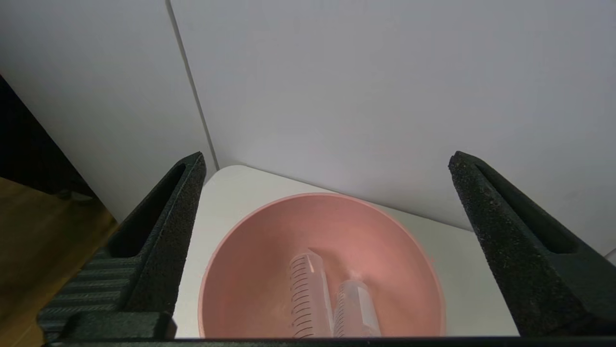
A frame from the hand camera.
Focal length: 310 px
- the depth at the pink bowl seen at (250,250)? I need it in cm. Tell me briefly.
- The camera is 24.0 cm from the pink bowl seen at (250,250).
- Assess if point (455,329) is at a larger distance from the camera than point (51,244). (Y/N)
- N
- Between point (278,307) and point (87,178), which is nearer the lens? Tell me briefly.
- It looks like point (278,307) is nearer.
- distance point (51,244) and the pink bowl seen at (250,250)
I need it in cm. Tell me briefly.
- Around 137.4 cm.
